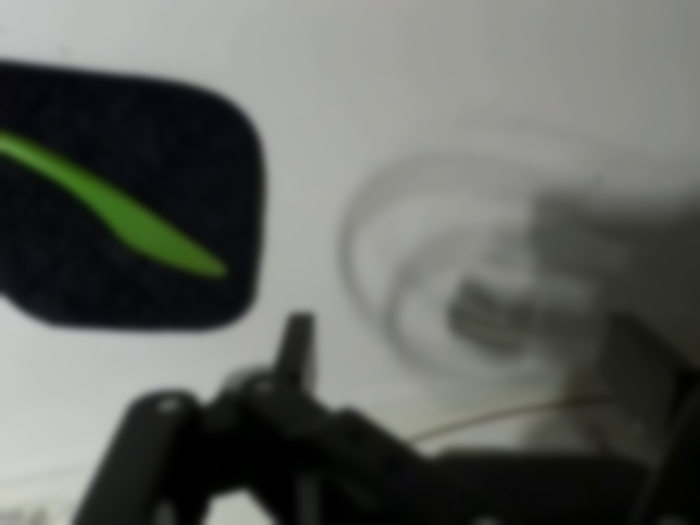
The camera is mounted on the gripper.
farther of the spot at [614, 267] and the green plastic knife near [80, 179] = The spot at [614, 267].
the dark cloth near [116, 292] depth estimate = 34 cm.
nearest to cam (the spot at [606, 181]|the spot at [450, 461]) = The spot at [450, 461].
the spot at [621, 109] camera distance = 34 cm.
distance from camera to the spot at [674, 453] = 9 cm.
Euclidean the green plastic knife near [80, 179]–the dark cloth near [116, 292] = 8 cm.
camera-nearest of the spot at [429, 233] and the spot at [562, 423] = The spot at [429, 233].
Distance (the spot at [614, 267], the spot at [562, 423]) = 13 cm.
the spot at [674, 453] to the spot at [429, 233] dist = 29 cm.
